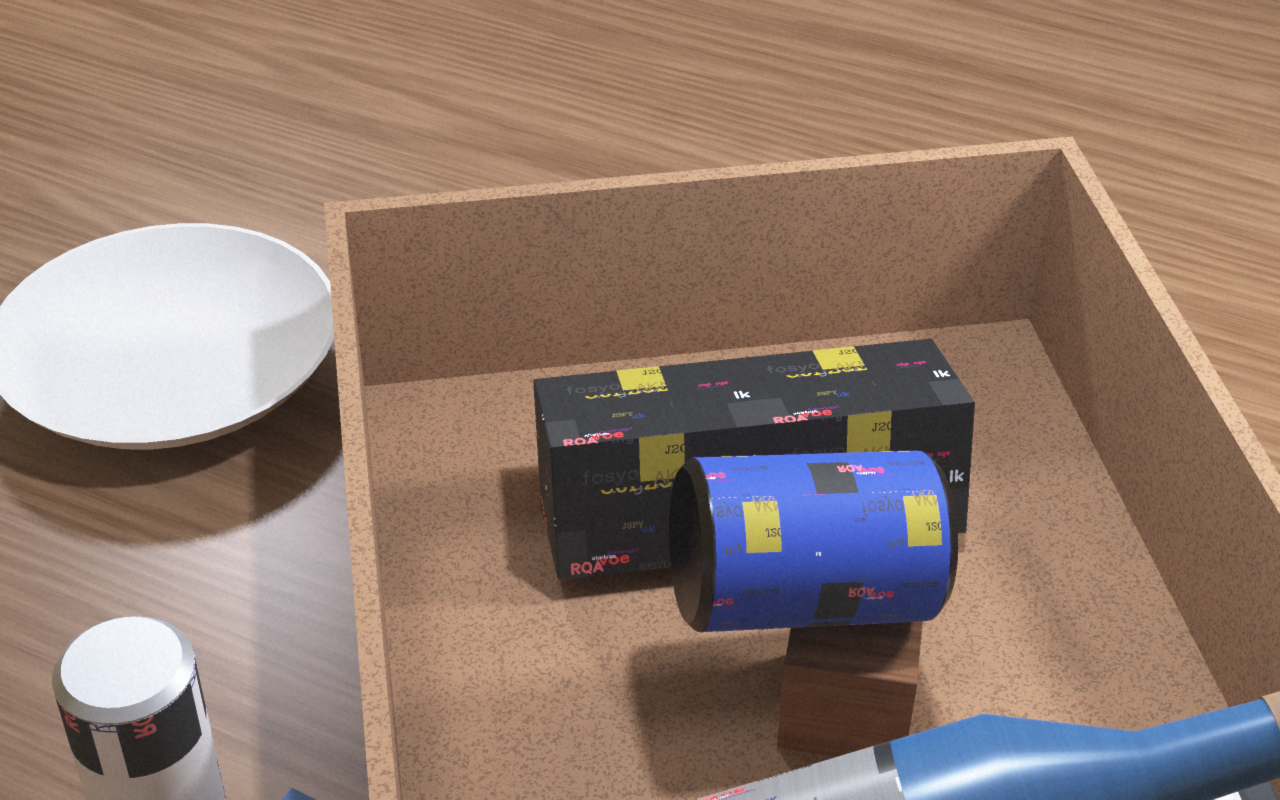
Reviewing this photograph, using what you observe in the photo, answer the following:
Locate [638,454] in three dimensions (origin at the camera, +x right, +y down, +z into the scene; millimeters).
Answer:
(-1, 25, 882)

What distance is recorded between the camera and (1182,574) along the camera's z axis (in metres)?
0.909

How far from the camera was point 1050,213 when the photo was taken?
103.4cm

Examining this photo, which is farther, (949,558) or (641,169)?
(641,169)

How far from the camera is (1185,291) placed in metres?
1.112

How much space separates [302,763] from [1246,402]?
546 mm

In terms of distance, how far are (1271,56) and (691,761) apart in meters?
0.742

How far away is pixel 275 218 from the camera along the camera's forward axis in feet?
3.798

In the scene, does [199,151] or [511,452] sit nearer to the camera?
[511,452]

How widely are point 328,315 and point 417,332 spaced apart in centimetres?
5.5

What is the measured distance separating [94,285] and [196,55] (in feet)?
0.931

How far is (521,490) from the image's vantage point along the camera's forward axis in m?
0.976

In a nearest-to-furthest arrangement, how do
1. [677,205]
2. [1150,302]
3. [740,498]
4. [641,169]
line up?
[740,498] → [1150,302] → [677,205] → [641,169]

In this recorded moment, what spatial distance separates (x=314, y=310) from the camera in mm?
1051

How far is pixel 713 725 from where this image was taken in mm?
862

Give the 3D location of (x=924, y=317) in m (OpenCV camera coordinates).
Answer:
(0.162, -0.047, 1.072)

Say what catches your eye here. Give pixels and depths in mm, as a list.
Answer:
- bowl [163, 335]: 1066 mm
- box [726, 411]: 898 mm

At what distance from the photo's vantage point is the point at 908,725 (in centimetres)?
82.6
